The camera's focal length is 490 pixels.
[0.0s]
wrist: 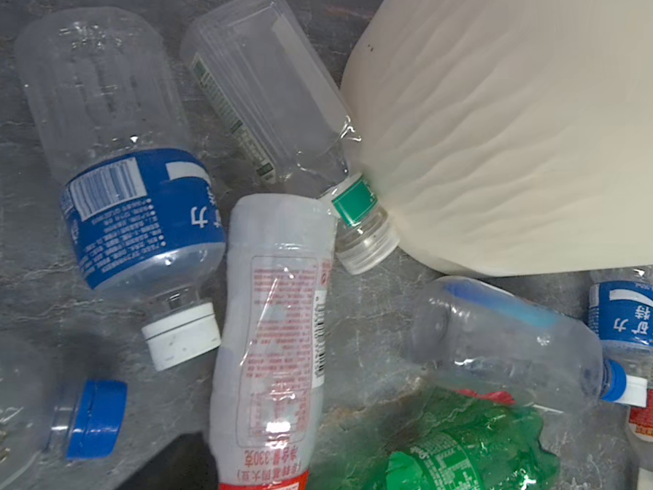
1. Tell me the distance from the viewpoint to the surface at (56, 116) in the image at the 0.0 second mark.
25.6cm.
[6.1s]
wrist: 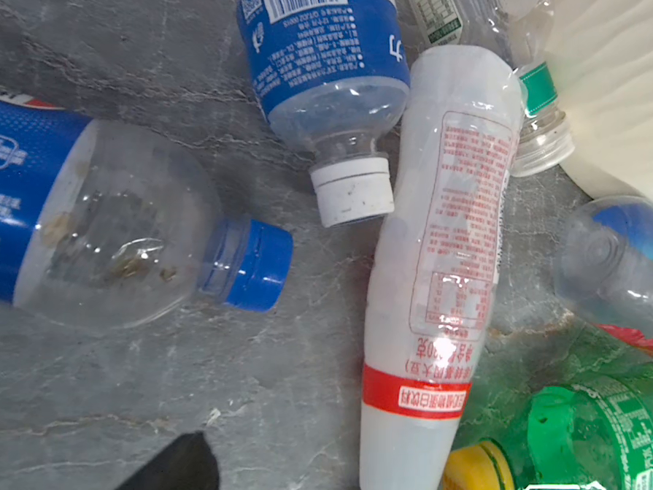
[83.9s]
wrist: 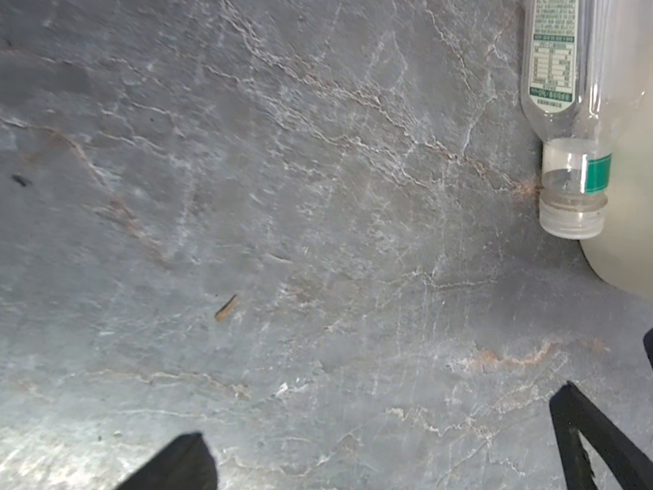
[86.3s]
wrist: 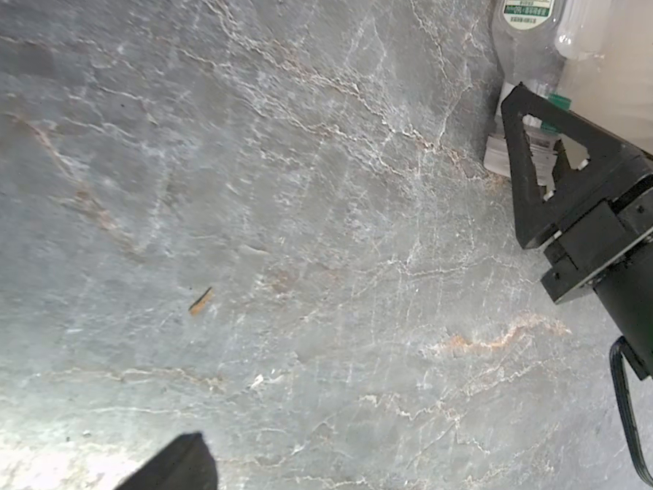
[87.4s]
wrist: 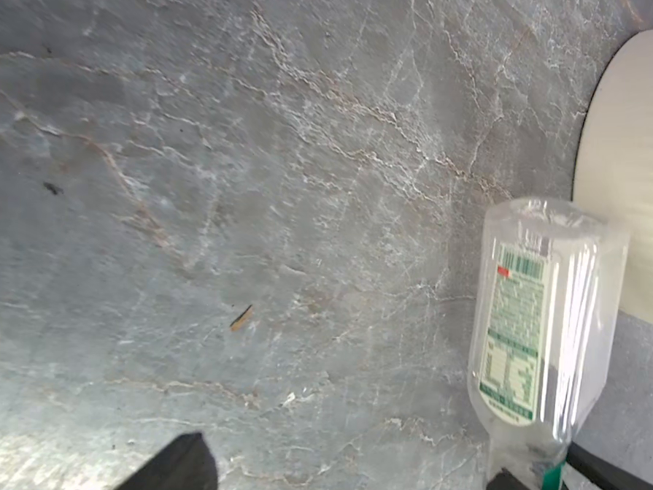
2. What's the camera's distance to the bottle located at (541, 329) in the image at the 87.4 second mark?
22.4cm.
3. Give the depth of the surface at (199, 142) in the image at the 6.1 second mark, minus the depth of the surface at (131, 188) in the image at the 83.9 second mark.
3.9cm.
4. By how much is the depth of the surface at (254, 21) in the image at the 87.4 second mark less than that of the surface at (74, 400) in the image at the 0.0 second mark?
7.2cm.
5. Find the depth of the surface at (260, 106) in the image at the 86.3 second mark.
19.7cm.
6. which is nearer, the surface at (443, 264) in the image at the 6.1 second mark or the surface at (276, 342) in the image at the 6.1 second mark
The surface at (443, 264) in the image at the 6.1 second mark.
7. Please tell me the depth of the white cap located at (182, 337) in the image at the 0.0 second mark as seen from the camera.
26.1cm.
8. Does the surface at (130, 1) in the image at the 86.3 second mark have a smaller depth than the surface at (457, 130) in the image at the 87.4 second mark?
Yes.
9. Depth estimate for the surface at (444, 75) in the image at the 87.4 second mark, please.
23.4cm.
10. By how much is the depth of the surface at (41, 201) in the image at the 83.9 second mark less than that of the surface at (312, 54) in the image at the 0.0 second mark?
11.7cm.
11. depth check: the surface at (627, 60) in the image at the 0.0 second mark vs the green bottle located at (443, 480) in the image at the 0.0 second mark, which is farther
The green bottle located at (443, 480) in the image at the 0.0 second mark.
